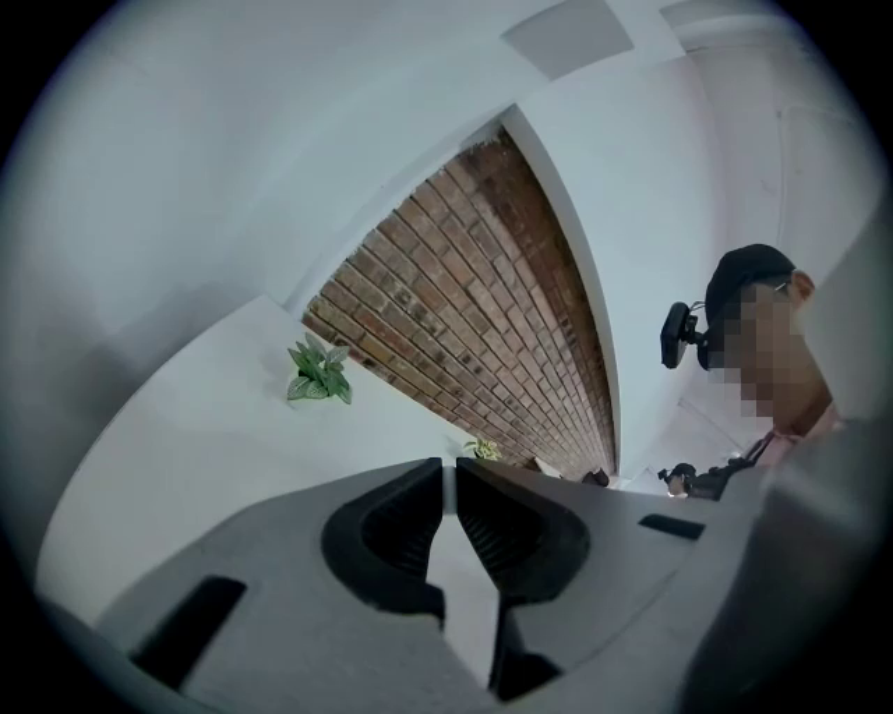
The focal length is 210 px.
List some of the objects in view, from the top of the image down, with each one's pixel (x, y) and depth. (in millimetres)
- green potted plant: [320, 371], 204 mm
- green potted plant: [482, 448], 460 mm

